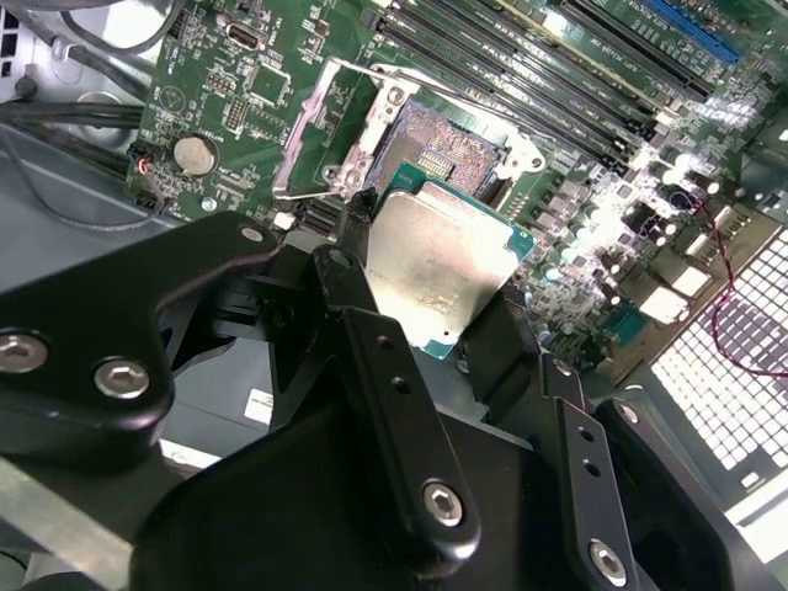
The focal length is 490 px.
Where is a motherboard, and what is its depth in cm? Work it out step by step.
Location: (595, 122)
Edges: (159, 184), (741, 184)
Span in pixels = 741 - 159 = 582 px
True span ~ 31.6 cm
Distance = focal length * true span / span in pixels = 490 * 31.6 / 582 = 26.6 cm
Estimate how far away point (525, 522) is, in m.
0.08
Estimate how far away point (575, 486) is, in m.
0.08
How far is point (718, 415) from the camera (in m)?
0.23
